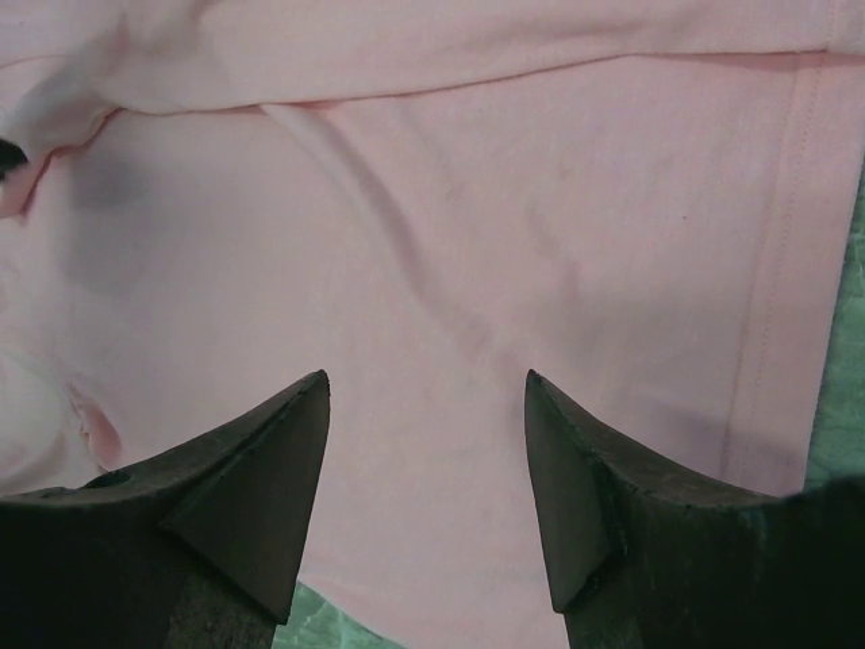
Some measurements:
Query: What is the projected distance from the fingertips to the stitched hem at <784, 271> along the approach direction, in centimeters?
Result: 4.3 centimeters
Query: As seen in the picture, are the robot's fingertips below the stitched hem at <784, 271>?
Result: yes
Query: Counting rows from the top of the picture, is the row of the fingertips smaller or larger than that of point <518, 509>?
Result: smaller
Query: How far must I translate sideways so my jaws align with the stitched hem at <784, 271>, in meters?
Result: right by 0.117 meters
